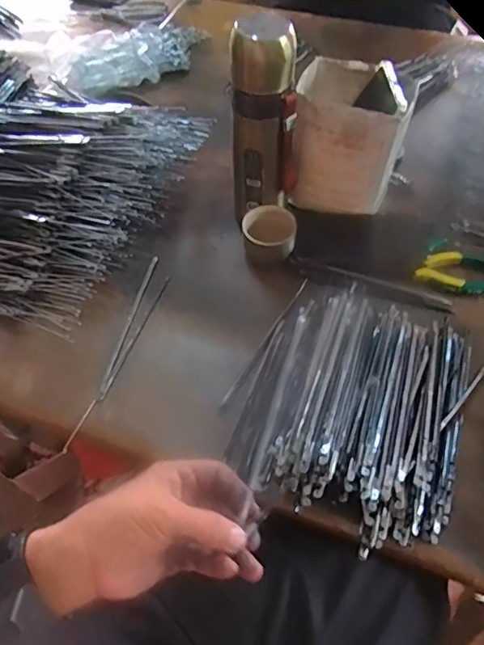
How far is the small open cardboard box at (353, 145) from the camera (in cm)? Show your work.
Edge pixels: (353, 61), (353, 214)
Actual size ~ 18.4 cm
Size in the image = 214 - 61 = 153 px
Focal length ~ 480 px
Distance from the camera = focal length * actual size / size in the image = 480 * 18.4 / 153 = 57.7 cm
